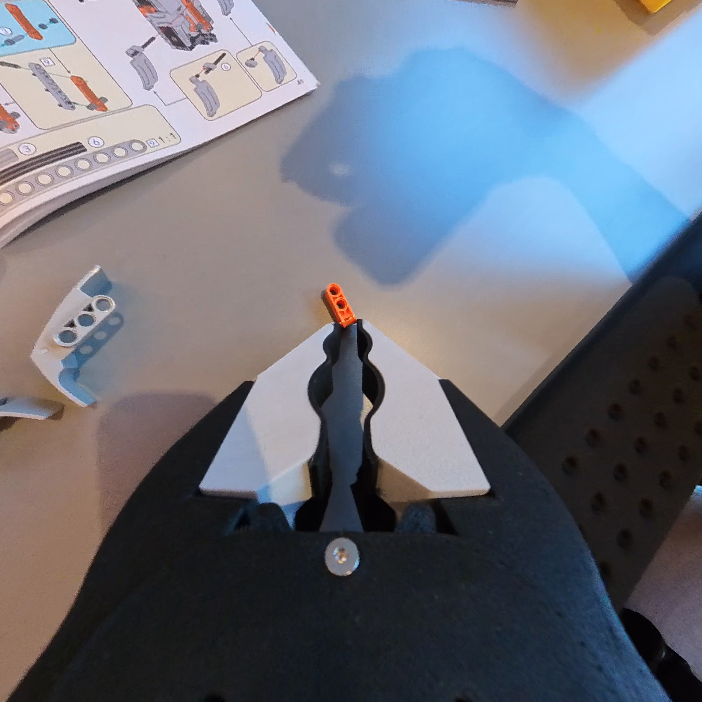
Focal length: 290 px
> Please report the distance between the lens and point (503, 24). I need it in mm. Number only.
215
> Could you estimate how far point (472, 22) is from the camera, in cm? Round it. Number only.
21
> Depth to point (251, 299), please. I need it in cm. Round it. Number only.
15
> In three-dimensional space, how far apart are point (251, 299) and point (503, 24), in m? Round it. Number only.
0.28
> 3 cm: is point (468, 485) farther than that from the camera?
Yes
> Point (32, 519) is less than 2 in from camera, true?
No
